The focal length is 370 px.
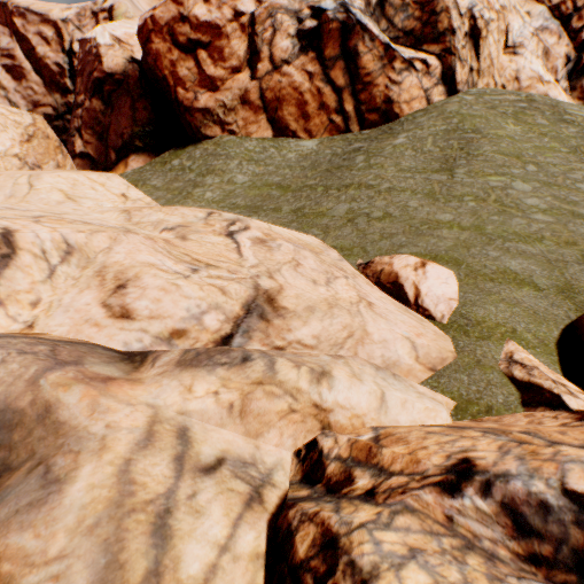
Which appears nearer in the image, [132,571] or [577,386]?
[132,571]

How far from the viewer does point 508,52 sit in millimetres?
39125

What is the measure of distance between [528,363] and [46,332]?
10.5 metres

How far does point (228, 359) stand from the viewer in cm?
655

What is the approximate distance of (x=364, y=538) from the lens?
3.30 m

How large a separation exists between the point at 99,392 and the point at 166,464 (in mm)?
1636

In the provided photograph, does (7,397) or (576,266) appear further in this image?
(576,266)

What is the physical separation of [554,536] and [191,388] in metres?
5.04

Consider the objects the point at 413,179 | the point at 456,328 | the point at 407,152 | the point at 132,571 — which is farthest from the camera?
the point at 407,152

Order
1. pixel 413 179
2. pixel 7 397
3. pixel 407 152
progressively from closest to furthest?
1. pixel 7 397
2. pixel 413 179
3. pixel 407 152

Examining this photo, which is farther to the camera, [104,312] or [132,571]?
[104,312]

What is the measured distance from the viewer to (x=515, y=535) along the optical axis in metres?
3.43

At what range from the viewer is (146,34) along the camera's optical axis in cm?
3090

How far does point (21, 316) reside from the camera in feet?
26.3

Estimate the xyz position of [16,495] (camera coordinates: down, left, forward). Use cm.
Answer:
(217, 293, 387)

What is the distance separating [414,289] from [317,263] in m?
3.14

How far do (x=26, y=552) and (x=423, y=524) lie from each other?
376 cm

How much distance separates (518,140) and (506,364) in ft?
66.6

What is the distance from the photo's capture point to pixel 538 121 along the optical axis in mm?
26145

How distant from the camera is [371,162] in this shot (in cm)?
2361

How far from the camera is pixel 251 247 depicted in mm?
11476

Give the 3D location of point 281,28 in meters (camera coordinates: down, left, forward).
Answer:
(-20.27, 0.76, 29.16)

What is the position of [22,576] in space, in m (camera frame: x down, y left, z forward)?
(2.52, 2.38, 3.18)
